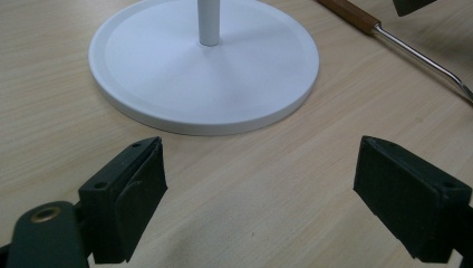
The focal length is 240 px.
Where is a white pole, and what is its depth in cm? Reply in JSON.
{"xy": [205, 15], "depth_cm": 20.3}
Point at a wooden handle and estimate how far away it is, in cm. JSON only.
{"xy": [368, 20], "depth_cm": 27.8}
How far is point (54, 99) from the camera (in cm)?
18.4
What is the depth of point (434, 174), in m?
0.067
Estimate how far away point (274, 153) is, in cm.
17.2
